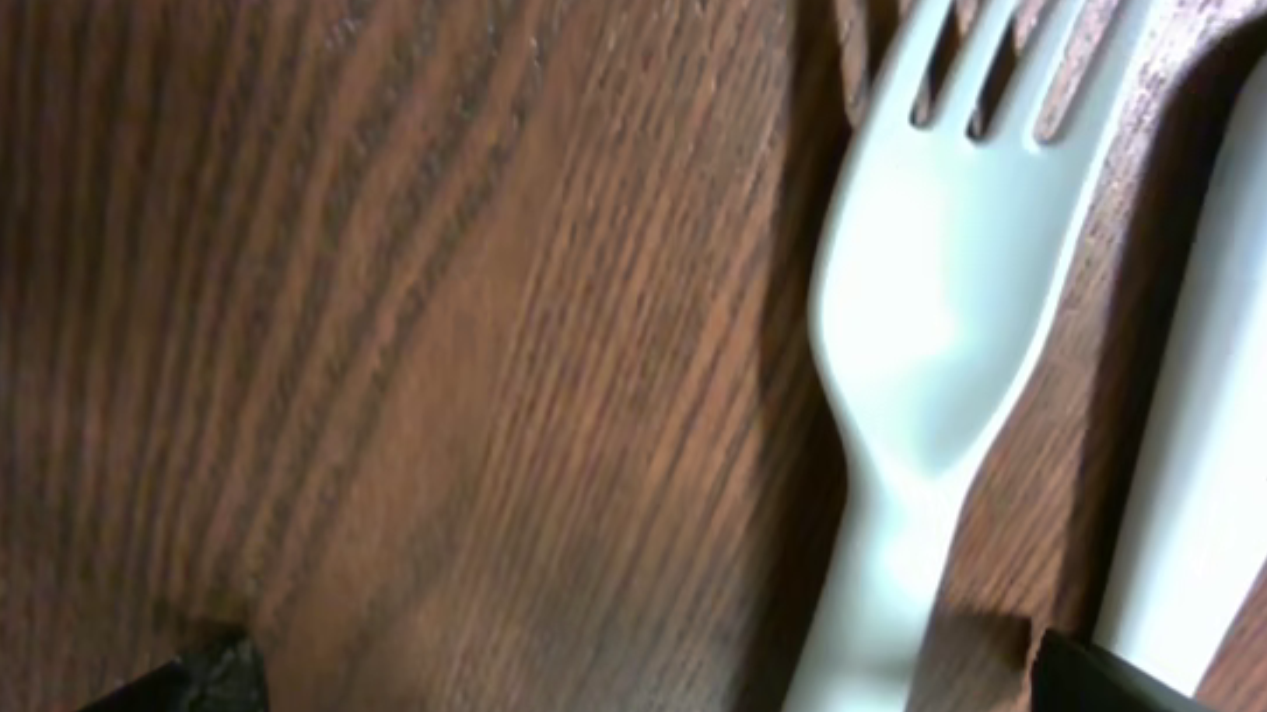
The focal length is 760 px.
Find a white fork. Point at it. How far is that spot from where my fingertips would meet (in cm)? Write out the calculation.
Where the fingertips would meet: at (628, 676), depth: about 9.5 cm
White fork: at (955, 215), depth: about 7.3 cm
Ahead = object depth - fingertip depth = 7.3 - 9.5 = -2.2 cm
Right of the fingertips: about 3.1 cm
Down from the fingertips: about -5.2 cm
Distance = sqrt(ahead^2 + right^2 + down^2) = sqrt((-2.2)^2 + 3.1^2 + (-5.2)^2) = 6.4 cm
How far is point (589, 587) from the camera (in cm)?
9.4
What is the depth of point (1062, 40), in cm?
6.9
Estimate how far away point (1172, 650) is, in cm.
9.3
